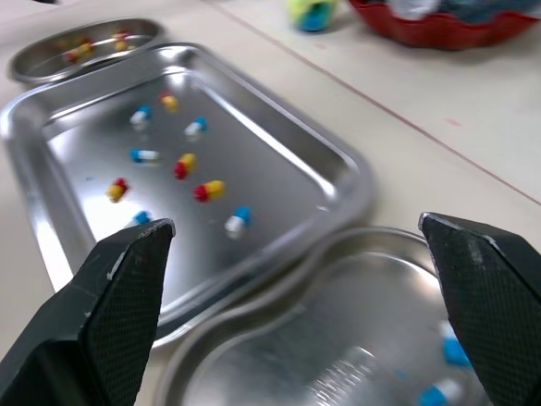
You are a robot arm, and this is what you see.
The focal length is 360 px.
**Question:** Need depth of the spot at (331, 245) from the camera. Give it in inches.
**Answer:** 8.4 inches

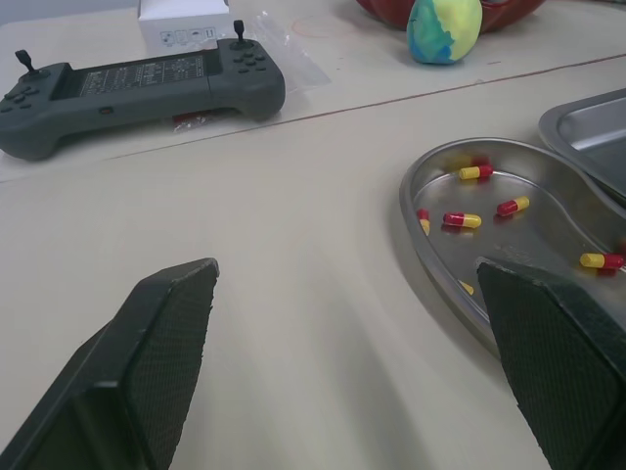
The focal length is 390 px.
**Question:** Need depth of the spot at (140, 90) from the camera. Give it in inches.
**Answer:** 11.1 inches

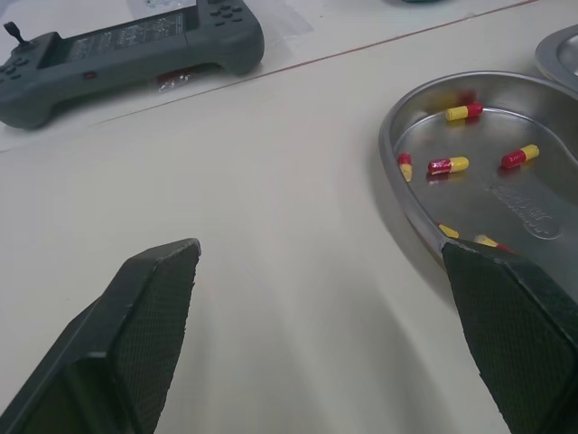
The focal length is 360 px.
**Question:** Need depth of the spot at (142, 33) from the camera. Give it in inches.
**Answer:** 11.3 inches

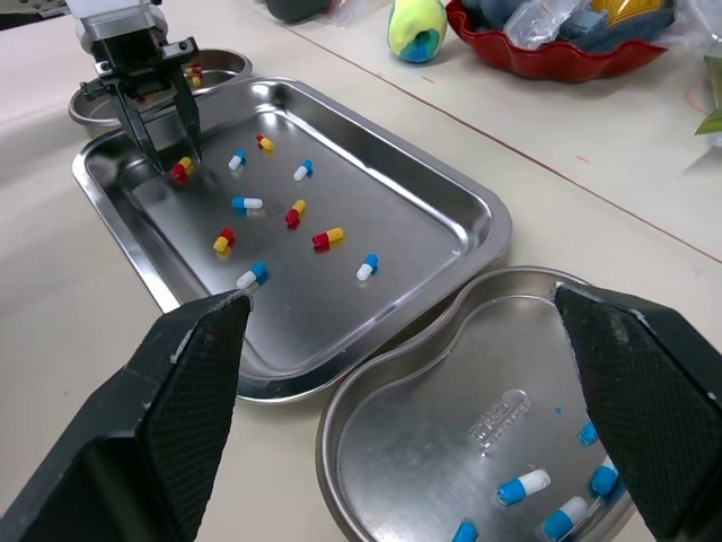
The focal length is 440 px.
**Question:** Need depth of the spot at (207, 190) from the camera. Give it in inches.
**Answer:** 13.8 inches

